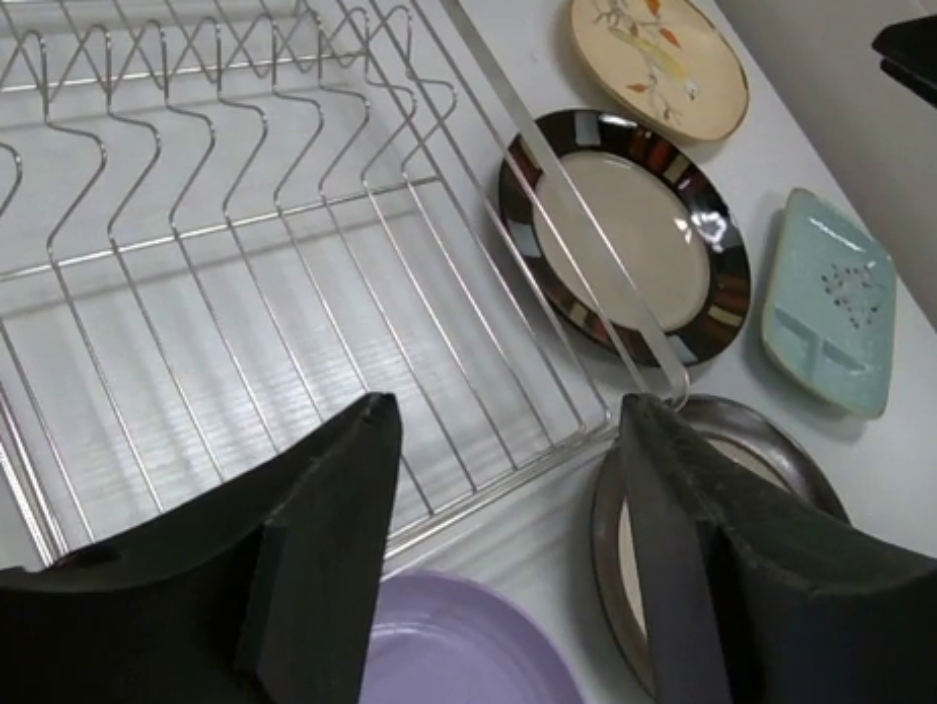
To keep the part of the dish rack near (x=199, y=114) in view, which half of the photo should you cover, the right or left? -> Right
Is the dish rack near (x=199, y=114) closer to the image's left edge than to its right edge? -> Yes
